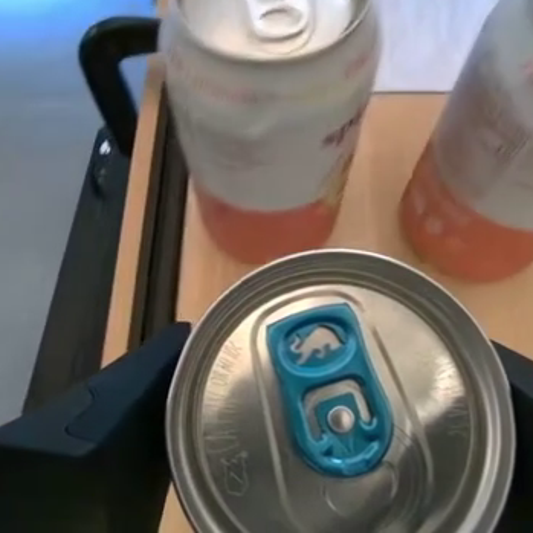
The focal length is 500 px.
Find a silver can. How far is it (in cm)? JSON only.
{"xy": [269, 49], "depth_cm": 12.3}
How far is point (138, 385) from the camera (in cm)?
7.7
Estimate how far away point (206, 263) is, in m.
0.229
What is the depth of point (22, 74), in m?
1.360
